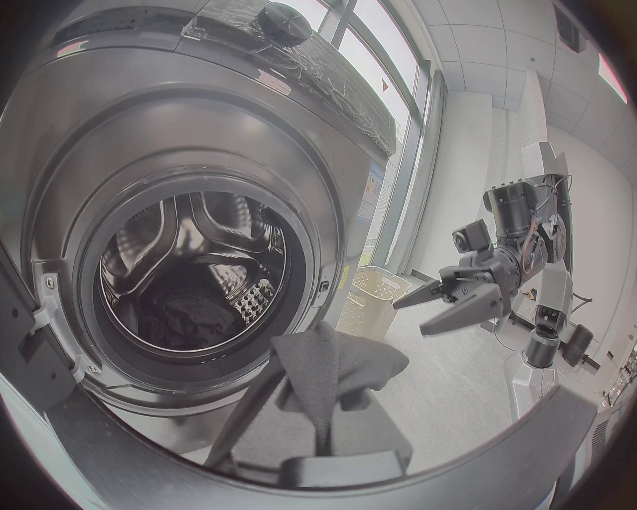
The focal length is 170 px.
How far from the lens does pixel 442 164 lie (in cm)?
167.8

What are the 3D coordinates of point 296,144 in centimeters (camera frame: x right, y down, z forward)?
(-2.5, -12.5, 17.5)

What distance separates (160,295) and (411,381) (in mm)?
973

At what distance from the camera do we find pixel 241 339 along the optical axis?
0.311 meters

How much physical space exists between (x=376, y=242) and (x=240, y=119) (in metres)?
2.047

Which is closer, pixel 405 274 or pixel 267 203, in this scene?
pixel 267 203

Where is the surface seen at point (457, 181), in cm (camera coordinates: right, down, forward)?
(166.6, -87.6, 160.3)

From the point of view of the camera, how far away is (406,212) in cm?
186.5

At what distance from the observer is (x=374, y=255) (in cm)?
205.5

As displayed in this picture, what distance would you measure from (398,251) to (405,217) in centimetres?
42.1

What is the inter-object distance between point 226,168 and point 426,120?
2484 mm

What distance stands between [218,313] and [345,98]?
16.60 inches

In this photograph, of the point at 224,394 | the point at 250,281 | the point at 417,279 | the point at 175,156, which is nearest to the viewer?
the point at 175,156

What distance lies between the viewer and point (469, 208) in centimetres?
157.0

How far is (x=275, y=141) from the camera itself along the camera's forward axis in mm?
159

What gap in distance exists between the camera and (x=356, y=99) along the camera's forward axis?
18.9 cm

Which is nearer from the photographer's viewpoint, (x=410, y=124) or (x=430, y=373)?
(x=430, y=373)

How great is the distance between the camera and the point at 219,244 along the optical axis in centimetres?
43.1

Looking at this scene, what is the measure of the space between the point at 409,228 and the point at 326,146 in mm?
2060

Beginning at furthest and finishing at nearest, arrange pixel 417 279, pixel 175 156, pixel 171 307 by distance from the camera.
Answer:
pixel 417 279
pixel 171 307
pixel 175 156

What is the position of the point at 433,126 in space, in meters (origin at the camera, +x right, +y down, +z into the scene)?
(1.412, -1.571, 1.536)

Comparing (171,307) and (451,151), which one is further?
(451,151)

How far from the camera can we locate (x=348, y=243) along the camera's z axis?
12.66 inches
